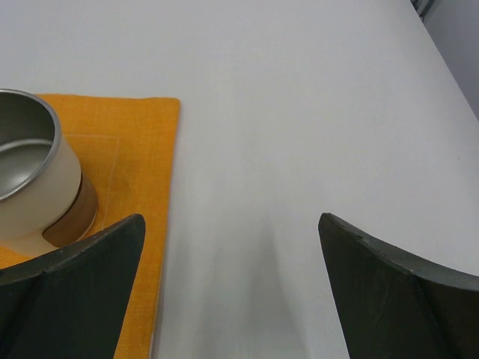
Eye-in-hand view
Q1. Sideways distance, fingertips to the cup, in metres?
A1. left by 0.097

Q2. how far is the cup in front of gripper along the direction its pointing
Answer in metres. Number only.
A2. 0.011

